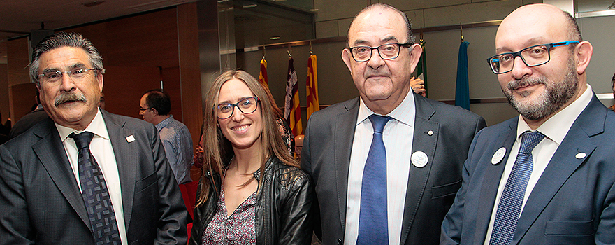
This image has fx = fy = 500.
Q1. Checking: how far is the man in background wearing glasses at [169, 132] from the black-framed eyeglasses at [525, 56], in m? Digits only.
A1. 2.44

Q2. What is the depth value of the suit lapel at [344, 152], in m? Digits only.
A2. 1.43

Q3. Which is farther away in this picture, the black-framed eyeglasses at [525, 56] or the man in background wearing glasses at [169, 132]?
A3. man in background wearing glasses

